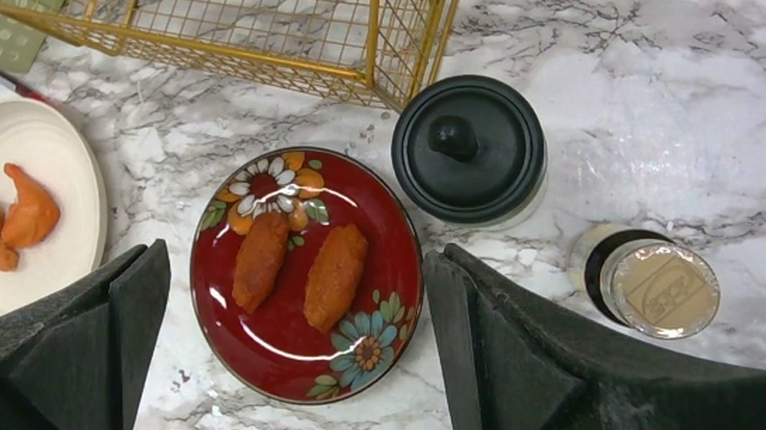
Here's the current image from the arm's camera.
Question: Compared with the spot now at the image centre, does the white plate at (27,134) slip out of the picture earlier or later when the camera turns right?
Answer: earlier

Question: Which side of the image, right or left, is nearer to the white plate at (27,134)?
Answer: left

